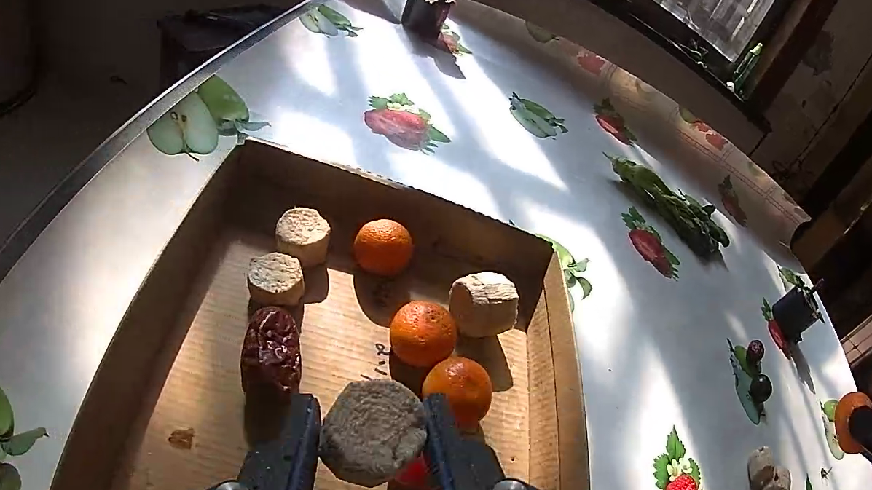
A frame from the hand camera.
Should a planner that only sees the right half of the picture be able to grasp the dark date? no
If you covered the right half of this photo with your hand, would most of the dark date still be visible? yes
